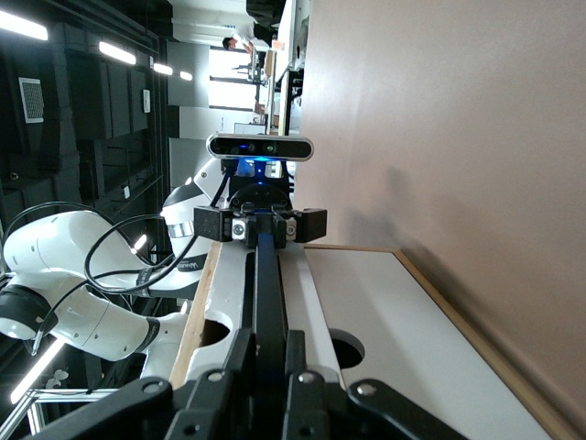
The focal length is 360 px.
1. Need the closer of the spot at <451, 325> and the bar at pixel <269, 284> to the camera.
The bar at pixel <269, 284>.
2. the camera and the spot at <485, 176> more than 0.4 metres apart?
No.
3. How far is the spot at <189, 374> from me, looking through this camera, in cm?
14.8 centimetres.
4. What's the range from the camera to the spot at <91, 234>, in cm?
56.3 centimetres.
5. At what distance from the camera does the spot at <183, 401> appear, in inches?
4.3 inches.
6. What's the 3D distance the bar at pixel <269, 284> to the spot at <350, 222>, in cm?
43.9 centimetres.
